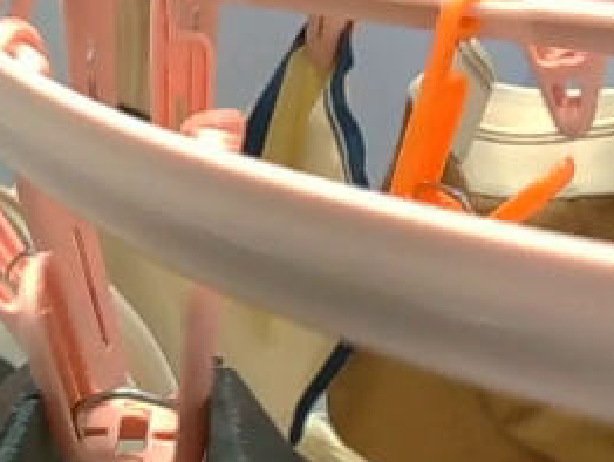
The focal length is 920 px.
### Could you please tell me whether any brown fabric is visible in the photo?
Yes, there is.

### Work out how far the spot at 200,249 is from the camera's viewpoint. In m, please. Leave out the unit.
0.098

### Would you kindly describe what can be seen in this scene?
The view is a close-up of a plastic hanging rack with a pale pink curved bar across the front and several clips attached. Pieces of fabric in cream and brown hang behind the bar, some with dark blue edging. The background is a plain greyish blue.

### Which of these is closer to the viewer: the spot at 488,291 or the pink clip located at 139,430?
spot at 488,291

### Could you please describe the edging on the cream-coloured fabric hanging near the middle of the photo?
It has a dark navy blue trim along its edges.

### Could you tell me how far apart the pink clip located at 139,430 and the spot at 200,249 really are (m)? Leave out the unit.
0.044

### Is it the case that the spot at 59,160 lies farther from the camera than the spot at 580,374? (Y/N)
Y.

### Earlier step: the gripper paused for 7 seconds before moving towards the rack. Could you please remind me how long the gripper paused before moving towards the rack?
7 seconds.

